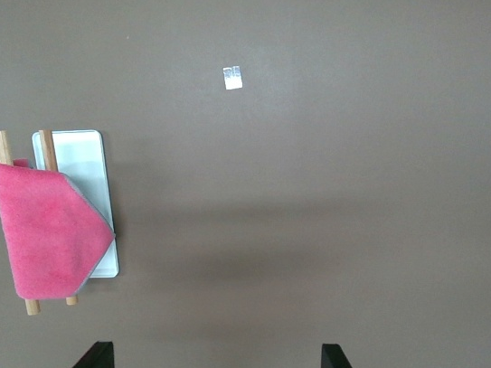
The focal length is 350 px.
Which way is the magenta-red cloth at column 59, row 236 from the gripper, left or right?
left
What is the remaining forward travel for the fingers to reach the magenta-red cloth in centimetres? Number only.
29.7
